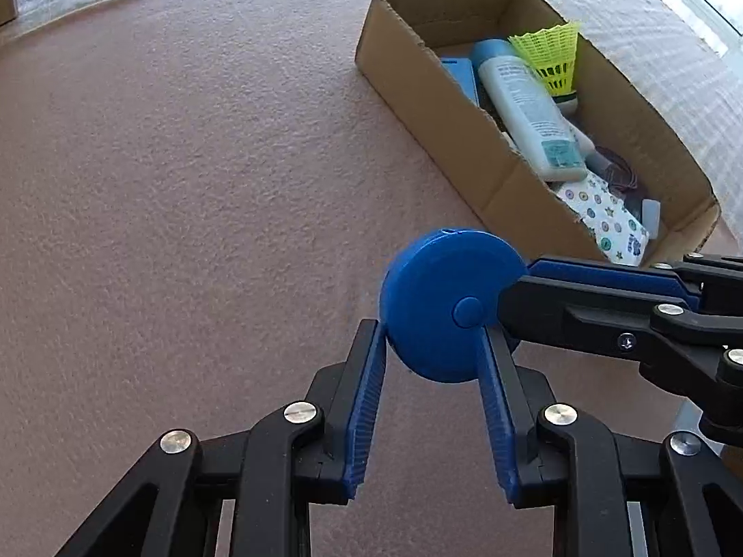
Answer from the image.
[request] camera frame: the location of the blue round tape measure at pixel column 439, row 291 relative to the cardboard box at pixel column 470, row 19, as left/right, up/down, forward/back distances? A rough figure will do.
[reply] Left by 3 centimeters, down by 20 centimeters, back by 21 centimeters.
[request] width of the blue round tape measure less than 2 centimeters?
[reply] No.
